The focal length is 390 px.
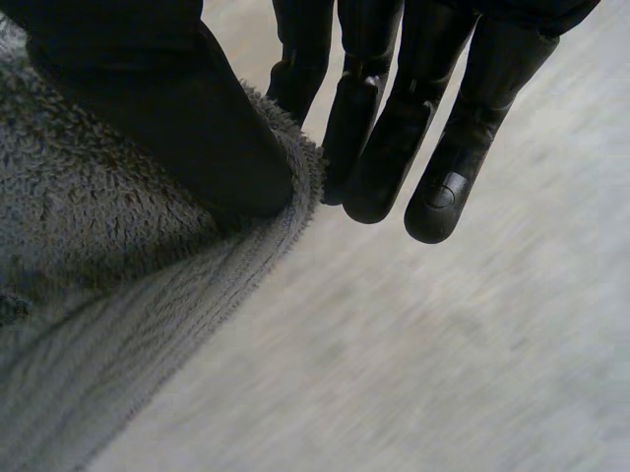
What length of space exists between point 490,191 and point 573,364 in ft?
0.887

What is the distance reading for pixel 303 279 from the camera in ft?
1.945

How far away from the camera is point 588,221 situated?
58.1cm

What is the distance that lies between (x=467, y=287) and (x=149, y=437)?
1.637ft

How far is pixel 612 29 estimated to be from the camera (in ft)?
2.257

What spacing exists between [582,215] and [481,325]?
0.236 metres

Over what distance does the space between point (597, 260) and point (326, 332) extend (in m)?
0.410

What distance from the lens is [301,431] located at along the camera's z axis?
52.0 cm

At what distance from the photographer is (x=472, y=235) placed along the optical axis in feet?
1.939

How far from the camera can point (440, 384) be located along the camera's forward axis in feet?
1.724

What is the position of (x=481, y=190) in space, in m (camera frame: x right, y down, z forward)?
(0.270, -0.067, 0.613)

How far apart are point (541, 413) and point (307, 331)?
327mm

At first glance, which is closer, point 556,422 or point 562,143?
point 556,422

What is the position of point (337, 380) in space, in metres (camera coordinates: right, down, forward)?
(0.036, 0.205, 0.539)

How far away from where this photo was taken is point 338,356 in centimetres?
55.0

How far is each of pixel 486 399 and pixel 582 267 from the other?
24.0cm

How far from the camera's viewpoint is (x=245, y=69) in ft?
2.262

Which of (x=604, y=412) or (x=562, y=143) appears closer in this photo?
(x=604, y=412)

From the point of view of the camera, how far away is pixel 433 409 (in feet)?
1.692

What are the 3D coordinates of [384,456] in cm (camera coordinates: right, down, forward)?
(9.5, 29.2, 50.2)
